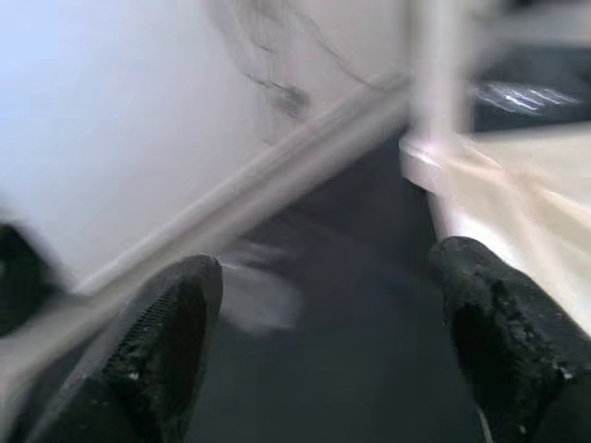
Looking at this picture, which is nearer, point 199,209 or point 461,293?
point 461,293

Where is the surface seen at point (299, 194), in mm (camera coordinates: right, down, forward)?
(4, -26, 412)

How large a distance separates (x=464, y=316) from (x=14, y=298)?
3.277 ft

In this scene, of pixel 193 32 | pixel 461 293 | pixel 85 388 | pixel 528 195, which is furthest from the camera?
pixel 193 32

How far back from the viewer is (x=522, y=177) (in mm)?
315

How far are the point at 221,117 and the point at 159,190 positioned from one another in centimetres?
21.7

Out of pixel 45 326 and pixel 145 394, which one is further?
pixel 45 326

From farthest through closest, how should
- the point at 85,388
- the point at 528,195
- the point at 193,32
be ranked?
the point at 193,32
the point at 528,195
the point at 85,388

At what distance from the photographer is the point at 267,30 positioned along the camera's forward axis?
0.869m

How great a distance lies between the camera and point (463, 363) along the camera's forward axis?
0.082 metres

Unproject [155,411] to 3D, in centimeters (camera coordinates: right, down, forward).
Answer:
(-2.4, 3.4, 6.4)

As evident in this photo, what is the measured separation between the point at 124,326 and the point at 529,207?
1.008 ft

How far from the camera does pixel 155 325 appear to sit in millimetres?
68

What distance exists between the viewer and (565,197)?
28.5cm

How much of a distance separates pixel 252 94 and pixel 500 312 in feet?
2.891

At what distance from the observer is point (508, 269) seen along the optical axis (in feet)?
0.251

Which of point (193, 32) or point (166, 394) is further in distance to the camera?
point (193, 32)

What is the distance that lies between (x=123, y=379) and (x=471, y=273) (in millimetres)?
69

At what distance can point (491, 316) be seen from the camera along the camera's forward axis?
0.231ft

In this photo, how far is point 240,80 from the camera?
860 millimetres

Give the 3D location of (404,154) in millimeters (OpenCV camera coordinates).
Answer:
(124, -72, 424)

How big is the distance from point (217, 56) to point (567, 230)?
767mm

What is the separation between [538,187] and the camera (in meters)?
0.298
